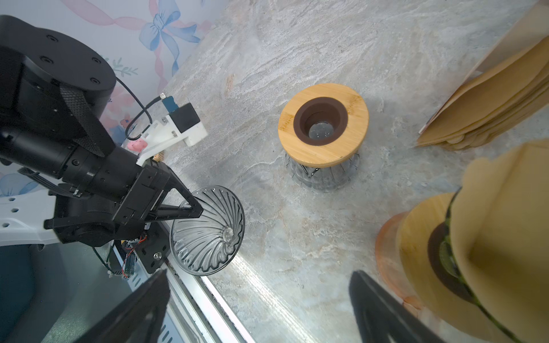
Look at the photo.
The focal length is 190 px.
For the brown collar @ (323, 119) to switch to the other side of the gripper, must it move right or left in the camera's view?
Left.
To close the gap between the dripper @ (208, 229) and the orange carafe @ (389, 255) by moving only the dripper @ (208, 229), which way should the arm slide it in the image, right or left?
Right.
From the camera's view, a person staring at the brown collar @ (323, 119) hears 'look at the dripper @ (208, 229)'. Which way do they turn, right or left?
Left.
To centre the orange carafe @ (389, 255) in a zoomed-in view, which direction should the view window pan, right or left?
Right.
